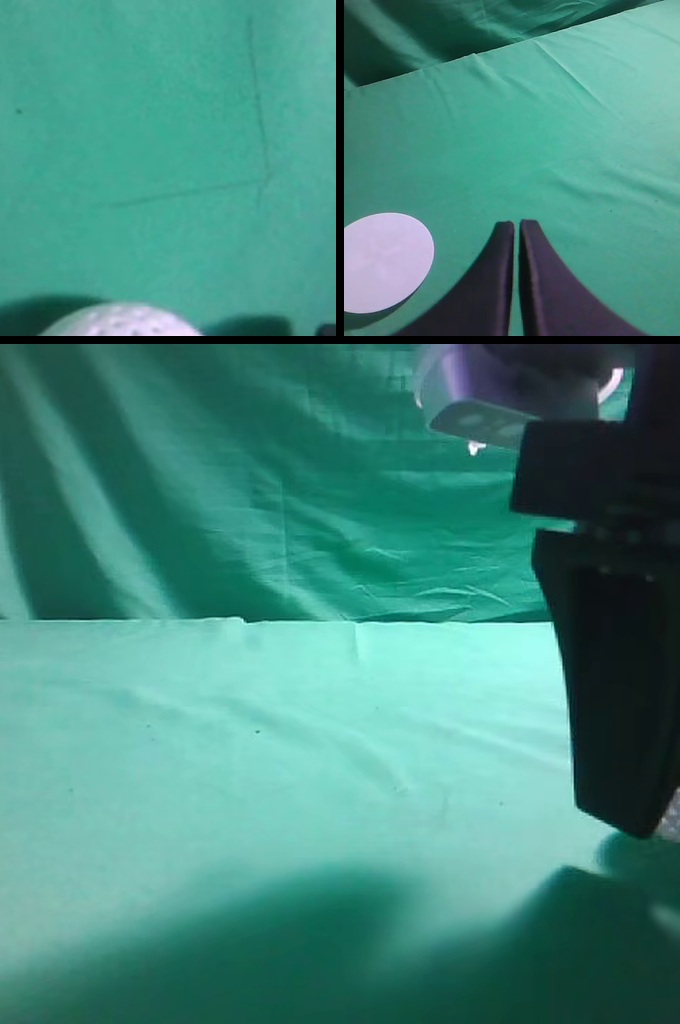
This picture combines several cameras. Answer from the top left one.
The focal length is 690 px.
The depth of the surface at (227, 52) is 133 mm.
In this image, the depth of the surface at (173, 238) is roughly 137 mm.
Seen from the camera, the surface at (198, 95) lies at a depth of 133 mm.
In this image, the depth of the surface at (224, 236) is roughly 138 mm.
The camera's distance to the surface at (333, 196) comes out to 138 mm.
